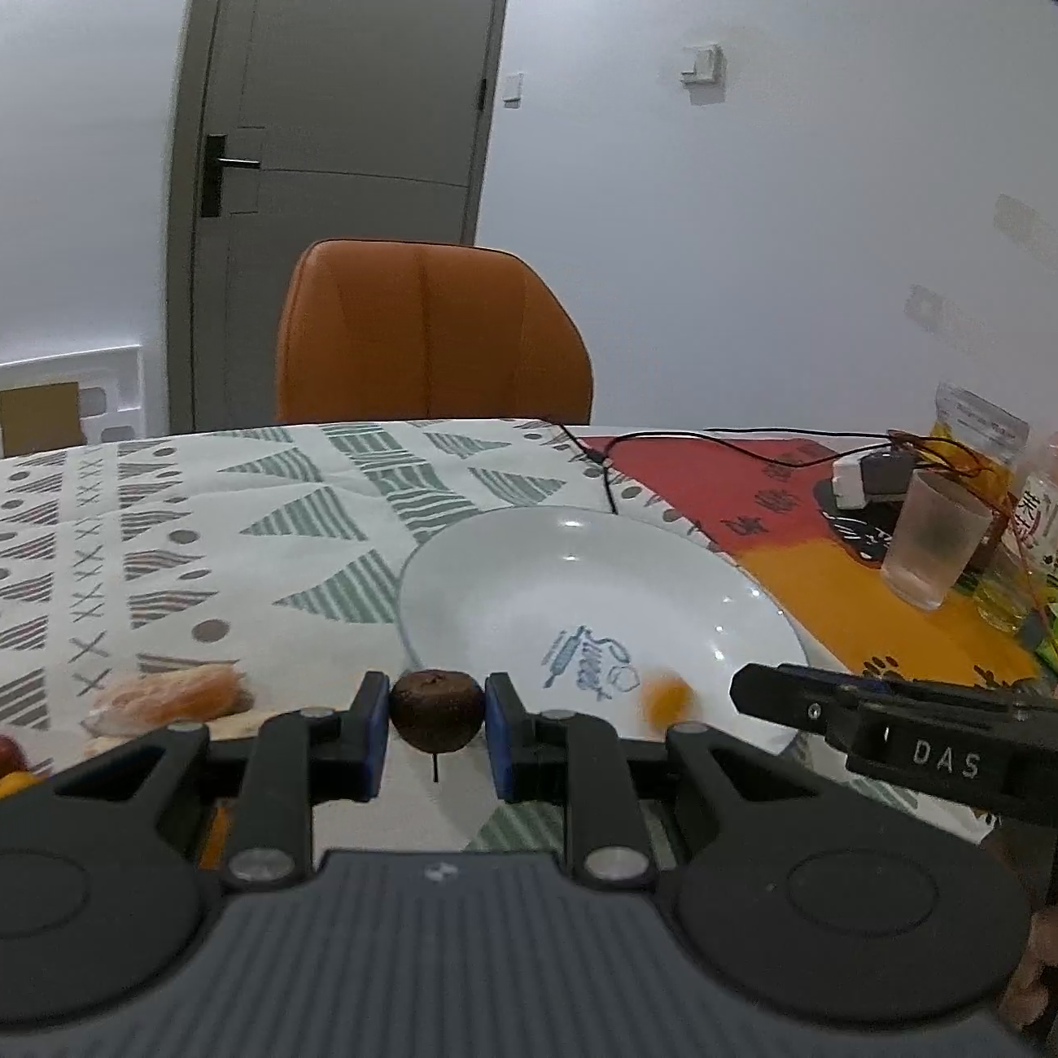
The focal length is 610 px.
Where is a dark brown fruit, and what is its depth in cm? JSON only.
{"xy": [435, 706], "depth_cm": 13.2}
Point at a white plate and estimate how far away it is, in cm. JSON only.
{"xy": [583, 604], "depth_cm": 33.1}
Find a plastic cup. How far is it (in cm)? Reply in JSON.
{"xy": [941, 526], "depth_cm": 36.2}
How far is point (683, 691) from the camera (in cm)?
26.6
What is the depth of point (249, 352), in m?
1.56
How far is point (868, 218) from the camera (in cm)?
61.5
